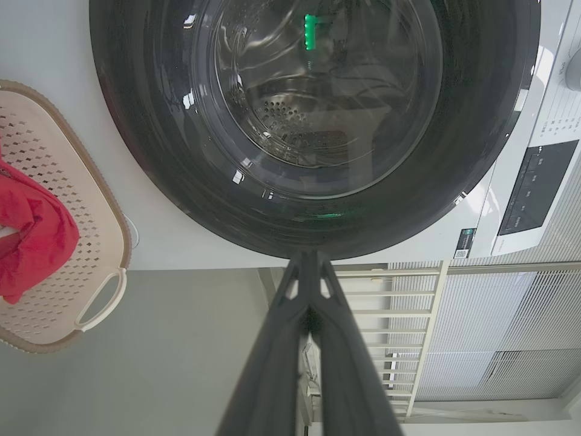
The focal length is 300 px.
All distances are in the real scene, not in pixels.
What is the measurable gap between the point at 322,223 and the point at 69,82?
41.2 centimetres

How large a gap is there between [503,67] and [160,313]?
36.00 inches

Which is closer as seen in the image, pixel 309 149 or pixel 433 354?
pixel 309 149

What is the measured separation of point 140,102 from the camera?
1.262 feet

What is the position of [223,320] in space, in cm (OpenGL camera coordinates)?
(-28.5, -44.1, -125.9)

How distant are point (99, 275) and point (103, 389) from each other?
0.309 metres

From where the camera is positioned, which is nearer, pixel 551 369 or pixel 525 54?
pixel 525 54

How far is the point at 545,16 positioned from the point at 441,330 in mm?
2066

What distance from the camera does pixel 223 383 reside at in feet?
4.189

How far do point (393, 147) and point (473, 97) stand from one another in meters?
0.116

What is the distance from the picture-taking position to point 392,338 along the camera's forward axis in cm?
191.7

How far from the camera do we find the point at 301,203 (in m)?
0.488

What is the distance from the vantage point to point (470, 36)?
12.02 inches

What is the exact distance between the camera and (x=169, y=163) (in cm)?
42.0

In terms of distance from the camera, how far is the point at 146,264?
0.559m

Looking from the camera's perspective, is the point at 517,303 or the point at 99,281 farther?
the point at 517,303

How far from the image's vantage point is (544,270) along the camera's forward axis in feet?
5.234

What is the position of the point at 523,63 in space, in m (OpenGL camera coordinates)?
(0.251, 0.168, -0.302)

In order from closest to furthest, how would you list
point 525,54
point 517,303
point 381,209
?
point 525,54 < point 381,209 < point 517,303

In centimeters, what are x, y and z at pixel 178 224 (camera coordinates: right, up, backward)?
(-18.5, -1.2, -50.6)

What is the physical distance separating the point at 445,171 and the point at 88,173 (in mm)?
510

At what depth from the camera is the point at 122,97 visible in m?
0.377

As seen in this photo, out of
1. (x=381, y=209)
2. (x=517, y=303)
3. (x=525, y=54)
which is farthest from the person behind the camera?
(x=517, y=303)
